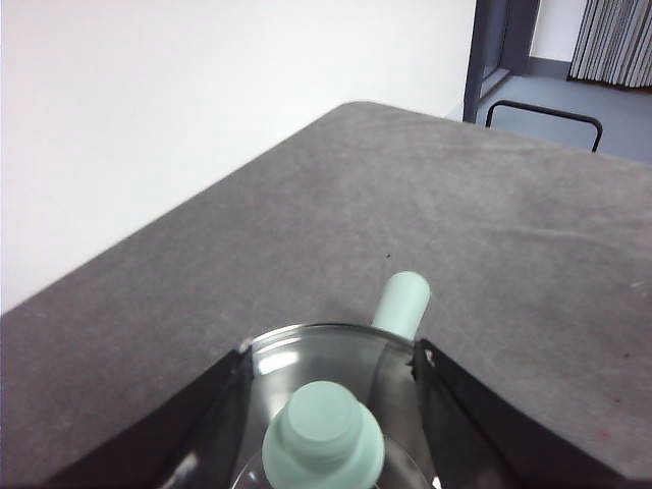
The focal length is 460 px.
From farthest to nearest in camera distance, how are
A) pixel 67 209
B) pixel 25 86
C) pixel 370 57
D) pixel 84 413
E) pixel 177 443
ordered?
pixel 370 57
pixel 67 209
pixel 25 86
pixel 84 413
pixel 177 443

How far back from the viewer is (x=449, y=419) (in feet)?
0.301

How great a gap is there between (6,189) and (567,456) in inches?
20.28

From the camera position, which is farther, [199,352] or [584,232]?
[584,232]

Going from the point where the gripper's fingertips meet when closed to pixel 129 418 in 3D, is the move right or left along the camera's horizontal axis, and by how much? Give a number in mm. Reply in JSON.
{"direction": "left", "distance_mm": 167}

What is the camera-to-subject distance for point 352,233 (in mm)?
561

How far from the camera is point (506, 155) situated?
694 millimetres

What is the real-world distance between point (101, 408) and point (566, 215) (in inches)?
21.51

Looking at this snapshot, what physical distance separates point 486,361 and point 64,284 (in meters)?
0.442

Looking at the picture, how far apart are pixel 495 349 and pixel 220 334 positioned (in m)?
0.257

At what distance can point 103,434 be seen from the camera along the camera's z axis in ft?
1.216

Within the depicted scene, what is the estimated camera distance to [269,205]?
611mm

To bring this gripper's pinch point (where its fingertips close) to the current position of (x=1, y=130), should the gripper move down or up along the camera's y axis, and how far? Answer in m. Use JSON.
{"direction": "up", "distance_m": 0.134}

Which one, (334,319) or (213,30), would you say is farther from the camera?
(213,30)

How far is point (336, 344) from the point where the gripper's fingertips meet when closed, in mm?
147

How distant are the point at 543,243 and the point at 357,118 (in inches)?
15.83

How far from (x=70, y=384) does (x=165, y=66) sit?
1.160 ft

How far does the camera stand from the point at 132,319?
464mm

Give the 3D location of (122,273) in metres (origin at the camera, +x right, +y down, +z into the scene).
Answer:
(-0.235, 0.031, 0.518)

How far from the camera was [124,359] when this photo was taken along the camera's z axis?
0.427m

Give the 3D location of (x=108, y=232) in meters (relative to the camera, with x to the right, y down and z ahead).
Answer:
(-0.266, -0.015, 0.550)

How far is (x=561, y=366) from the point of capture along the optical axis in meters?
0.408

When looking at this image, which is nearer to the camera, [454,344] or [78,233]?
[454,344]

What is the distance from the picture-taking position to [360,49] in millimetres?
849

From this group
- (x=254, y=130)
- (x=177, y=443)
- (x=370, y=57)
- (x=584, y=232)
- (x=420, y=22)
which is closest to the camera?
(x=177, y=443)

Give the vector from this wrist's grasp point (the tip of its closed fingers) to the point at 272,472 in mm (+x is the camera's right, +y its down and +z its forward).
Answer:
(-25, 61, 62)

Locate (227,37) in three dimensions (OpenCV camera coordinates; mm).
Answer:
(-135, -266, 593)
